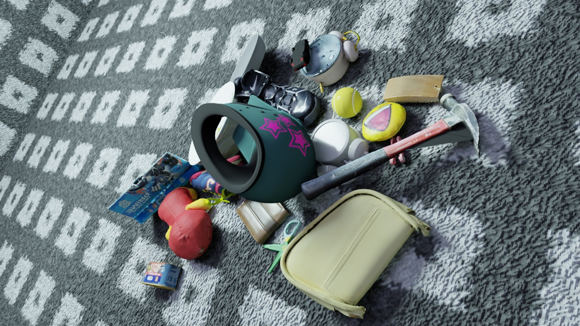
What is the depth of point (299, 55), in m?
0.962
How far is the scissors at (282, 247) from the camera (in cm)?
86.5
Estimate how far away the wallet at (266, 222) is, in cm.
93.4
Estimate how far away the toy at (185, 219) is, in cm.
103.7
